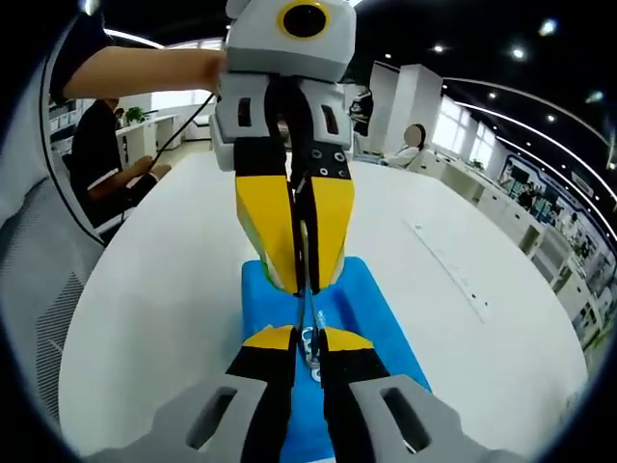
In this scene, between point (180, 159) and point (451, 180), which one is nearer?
point (451, 180)

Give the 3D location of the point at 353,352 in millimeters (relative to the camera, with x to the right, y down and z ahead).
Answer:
(19, 51, 77)

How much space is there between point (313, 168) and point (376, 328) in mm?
152

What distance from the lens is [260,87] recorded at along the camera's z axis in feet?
0.306

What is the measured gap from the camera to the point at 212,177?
45.1 centimetres

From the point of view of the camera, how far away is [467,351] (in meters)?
0.171

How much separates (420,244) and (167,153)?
4083mm

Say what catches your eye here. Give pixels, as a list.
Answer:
- tweezers (307, 307)

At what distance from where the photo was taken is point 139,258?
0.209 meters

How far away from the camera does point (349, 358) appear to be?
0.073 metres

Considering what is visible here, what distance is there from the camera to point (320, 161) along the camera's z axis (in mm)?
91

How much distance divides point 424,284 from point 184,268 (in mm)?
333

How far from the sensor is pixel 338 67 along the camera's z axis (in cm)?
9.7

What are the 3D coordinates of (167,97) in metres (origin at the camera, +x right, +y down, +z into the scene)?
(-3.031, -2.927, 2.738)

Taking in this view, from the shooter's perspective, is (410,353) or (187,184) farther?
(187,184)

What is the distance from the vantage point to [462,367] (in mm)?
154

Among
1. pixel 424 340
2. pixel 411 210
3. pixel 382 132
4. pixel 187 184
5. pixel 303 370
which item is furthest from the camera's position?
pixel 382 132

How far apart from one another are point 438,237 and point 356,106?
8.203 feet
